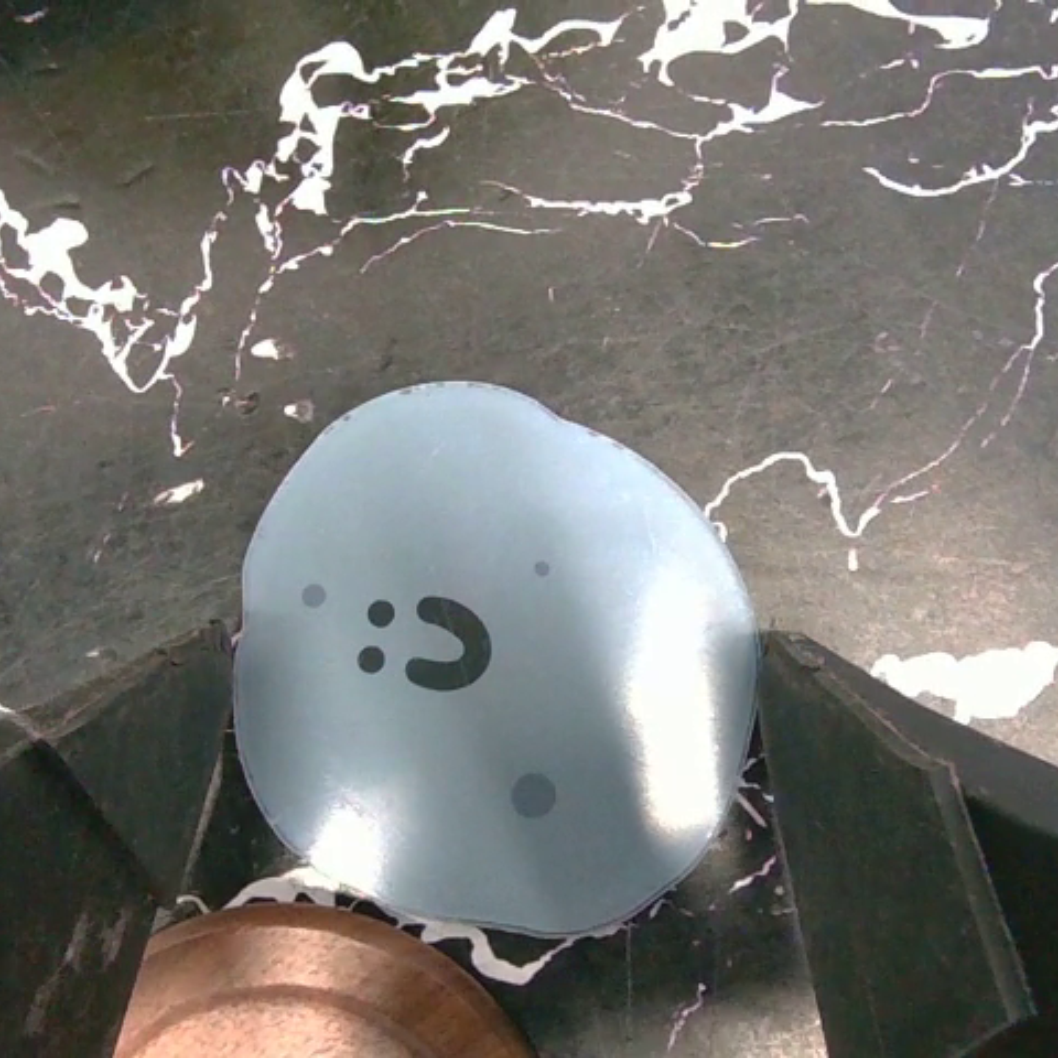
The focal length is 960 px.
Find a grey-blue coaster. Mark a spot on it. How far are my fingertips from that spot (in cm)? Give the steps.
Where the fingertips would meet: at (486, 652), depth ≈ 14.9 cm
Grey-blue coaster: at (499, 640), depth ≈ 15.2 cm
Ahead = object depth − fingertip depth = 15.2 − 14.9 = 0.3 cm
Right of the fingertips ≈ 0.2 cm
Down from the fingertips ≈ -0.1 cm
Total distance = √(ahead² + right² + down²) = √(0.3² + 0.2² + (-0.1)²) = 0.4 cm
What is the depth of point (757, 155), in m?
0.162
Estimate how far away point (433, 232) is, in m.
0.163
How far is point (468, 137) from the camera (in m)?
0.165
